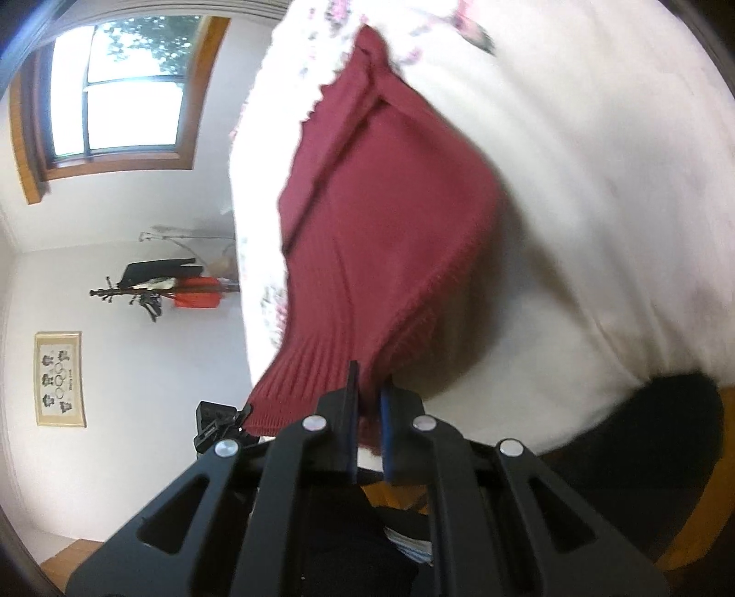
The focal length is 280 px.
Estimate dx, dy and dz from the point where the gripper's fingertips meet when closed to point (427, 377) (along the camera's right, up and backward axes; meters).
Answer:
(0.057, -0.035, -0.134)

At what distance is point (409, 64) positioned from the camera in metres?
0.24

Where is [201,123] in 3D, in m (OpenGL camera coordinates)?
(-1.308, 1.422, -1.618)

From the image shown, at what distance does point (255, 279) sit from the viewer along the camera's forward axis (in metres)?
0.91

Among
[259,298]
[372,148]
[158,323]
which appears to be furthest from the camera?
[158,323]

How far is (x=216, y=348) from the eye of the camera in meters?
2.38

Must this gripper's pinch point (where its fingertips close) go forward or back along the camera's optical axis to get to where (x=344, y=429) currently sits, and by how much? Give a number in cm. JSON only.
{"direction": "back", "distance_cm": 4.9}

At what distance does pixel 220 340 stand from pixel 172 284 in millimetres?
714

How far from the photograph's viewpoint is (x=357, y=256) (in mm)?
330

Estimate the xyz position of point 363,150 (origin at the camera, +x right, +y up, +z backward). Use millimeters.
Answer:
(-5, 186, -310)

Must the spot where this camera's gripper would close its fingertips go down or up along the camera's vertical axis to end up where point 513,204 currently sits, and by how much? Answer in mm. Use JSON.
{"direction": "up", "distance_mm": 110}

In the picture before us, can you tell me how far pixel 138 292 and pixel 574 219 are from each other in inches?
108.91

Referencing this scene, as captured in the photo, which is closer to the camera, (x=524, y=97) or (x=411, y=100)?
(x=524, y=97)

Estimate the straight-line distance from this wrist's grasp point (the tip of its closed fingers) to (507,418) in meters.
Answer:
0.14

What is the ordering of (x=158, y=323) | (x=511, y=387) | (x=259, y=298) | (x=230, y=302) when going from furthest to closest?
(x=230, y=302)
(x=158, y=323)
(x=259, y=298)
(x=511, y=387)

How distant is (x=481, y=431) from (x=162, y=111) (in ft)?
8.76

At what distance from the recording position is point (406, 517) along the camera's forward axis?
1.318 ft

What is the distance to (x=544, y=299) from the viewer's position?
0.556 ft

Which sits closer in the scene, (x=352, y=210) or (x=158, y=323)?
(x=352, y=210)

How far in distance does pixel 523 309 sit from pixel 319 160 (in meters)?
0.36

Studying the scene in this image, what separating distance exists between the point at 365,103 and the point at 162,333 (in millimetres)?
2648

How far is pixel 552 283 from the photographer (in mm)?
163

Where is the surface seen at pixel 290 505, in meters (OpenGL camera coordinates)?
(-0.016, -0.043, -0.047)

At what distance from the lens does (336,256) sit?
1.260ft

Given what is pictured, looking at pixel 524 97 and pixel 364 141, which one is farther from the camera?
pixel 364 141

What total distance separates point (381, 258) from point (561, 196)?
0.19 m

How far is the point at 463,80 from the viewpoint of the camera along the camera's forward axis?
19.2cm
